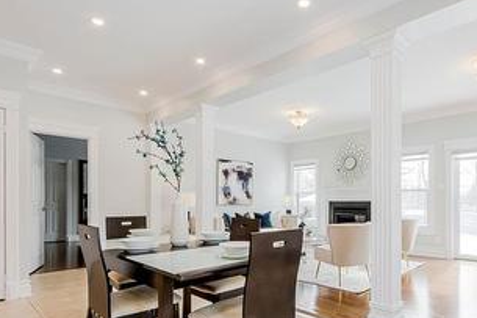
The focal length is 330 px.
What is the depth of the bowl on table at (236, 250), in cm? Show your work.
Opposite edges: (220, 250), (249, 250)
True size ≈ 17.3 cm
Size in the image = 249 - 220 = 29 px
Distance from the camera = focal length * true size / size in the image = 330 * 17.3 / 29 = 196.9 cm
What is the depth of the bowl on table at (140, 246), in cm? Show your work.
Opposite edges: (123, 246), (158, 244)
True size ≈ 23.3 cm
Size in the image = sqrt((158 - 123)^2 + (246 - 244)^2) = 35 px
Distance from the camera = focal length * true size / size in the image = 330 * 23.3 / 35 = 219.7 cm
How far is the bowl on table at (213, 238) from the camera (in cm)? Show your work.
Opposite edges: (200, 237), (229, 237)
True size ≈ 22.9 cm
Size in the image = 229 - 200 = 29 px
Distance from the camera = focal length * true size / size in the image = 330 * 22.9 / 29 = 260.6 cm
